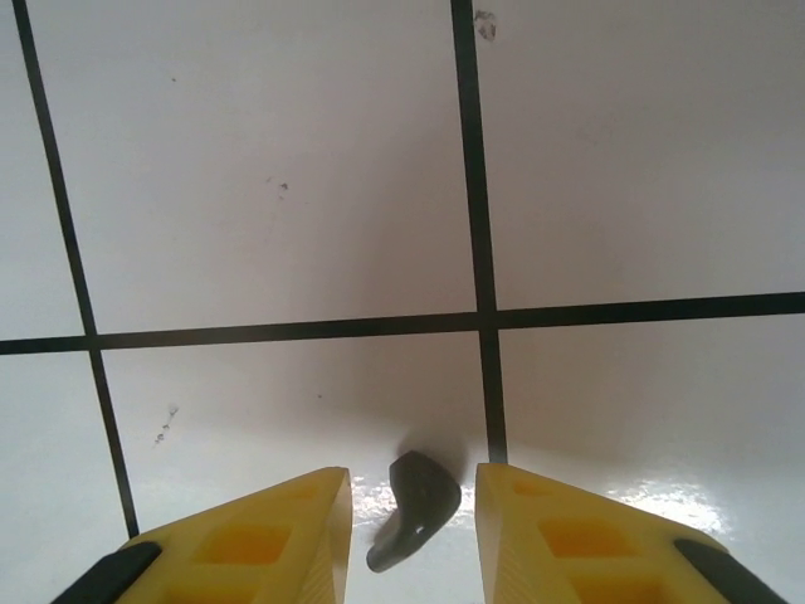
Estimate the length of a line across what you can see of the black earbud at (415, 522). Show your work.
Actual size ≈ 2.3 cm
Edges: (406, 558), (432, 458)
Size in pixels = √((432 - 406)² + (558 - 458)²) = 103 px
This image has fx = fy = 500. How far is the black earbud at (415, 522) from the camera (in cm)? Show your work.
Depth = focal length · actual size / size in pixels = 500 · 2.3 / 103 = 11.2 cm
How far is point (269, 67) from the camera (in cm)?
10.3
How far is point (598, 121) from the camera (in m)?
0.091
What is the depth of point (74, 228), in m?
0.121
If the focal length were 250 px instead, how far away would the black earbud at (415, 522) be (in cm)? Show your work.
Depth = focal length · actual size / size in pixels = 250 · 2.3 / 103 = 5.6 cm
